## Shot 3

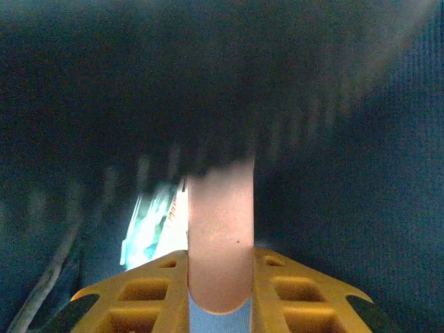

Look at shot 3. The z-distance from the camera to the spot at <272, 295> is 0.066m.
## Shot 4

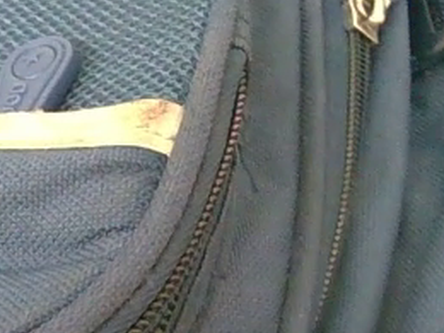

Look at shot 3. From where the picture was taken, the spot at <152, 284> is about 0.072m away.
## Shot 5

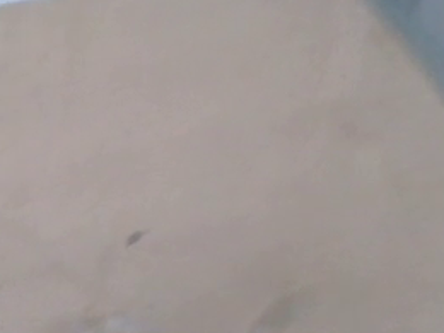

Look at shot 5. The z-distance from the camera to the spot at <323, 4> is 0.549m.
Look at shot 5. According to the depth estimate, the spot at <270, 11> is 0.538m from the camera.
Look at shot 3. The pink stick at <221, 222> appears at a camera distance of 0.086m.
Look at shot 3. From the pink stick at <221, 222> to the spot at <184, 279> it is 0.021m.
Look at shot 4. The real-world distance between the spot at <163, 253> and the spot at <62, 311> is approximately 0.017m.
